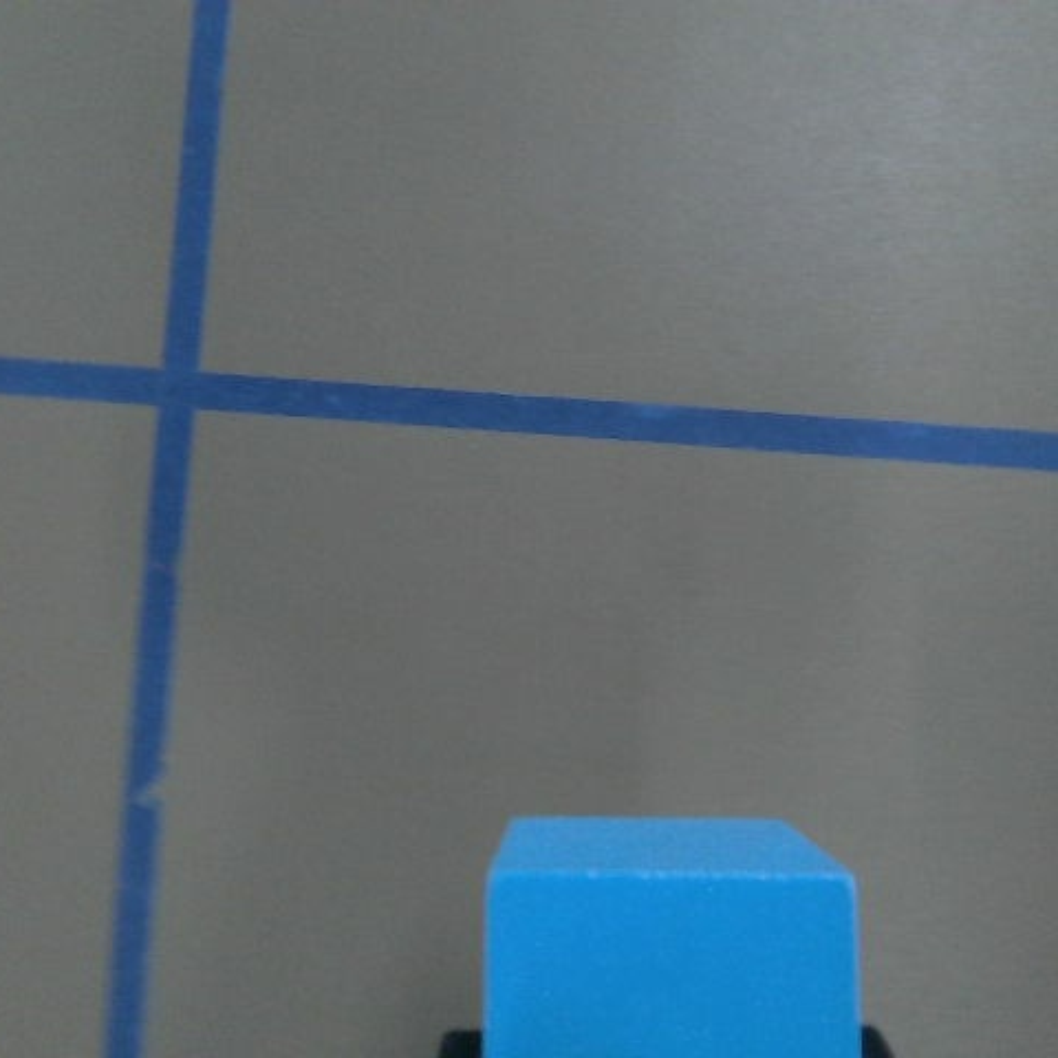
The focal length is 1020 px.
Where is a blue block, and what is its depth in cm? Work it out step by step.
Position in the image: (673, 926)
Endpoints: (486, 937), (858, 937)
Size in pixels = 858 - 486 = 372 px
True size ≈ 5.1 cm
Distance from the camera = focal length · true size / size in pixels = 1020 · 5.1 / 372 = 14.0 cm
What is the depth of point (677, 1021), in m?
0.136
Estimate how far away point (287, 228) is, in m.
0.269
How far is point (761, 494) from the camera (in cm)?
25.9
